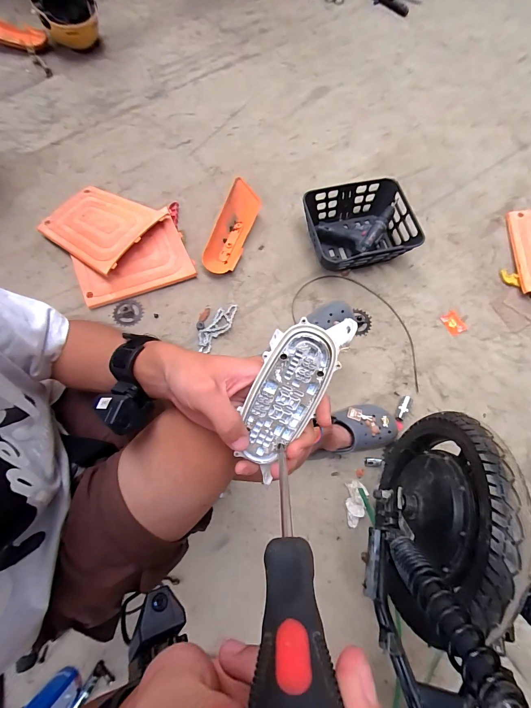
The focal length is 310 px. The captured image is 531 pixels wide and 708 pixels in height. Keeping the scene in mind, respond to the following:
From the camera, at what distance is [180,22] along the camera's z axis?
137.3 centimetres

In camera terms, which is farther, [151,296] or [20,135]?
[20,135]

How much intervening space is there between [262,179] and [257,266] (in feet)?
1.184

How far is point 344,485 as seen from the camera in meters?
0.790

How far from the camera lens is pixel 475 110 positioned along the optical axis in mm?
1275

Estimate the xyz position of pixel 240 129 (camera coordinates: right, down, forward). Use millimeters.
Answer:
(-92, -838, 1154)

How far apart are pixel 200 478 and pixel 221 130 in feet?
4.183

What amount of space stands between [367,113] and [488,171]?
0.513 metres

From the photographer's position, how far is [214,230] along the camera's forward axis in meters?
0.997

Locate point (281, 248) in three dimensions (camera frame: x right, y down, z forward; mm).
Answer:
(55, -349, 1024)

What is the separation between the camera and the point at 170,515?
31.4 cm

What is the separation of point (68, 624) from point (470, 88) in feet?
6.833

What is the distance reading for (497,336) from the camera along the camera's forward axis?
3.100ft

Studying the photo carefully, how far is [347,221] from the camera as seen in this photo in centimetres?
104.2

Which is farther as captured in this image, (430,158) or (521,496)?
(430,158)

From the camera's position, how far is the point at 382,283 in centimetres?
98.1

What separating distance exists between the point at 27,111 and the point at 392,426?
1.744 metres

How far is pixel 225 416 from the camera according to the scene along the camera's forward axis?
233 mm

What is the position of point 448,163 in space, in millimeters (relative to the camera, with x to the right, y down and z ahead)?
(680, -710, 1148)

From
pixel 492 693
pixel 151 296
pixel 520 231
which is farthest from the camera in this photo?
pixel 520 231

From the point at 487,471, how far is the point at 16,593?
599 mm

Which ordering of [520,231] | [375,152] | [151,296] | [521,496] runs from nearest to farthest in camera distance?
[521,496] → [151,296] → [520,231] → [375,152]

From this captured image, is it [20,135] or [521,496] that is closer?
[521,496]
